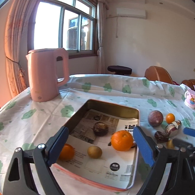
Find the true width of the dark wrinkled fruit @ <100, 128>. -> About 36 mm across.
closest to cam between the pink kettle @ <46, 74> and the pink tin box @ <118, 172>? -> The pink tin box is the nearer one.
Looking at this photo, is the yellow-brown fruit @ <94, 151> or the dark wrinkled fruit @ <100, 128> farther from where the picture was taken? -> The dark wrinkled fruit, it's more distant.
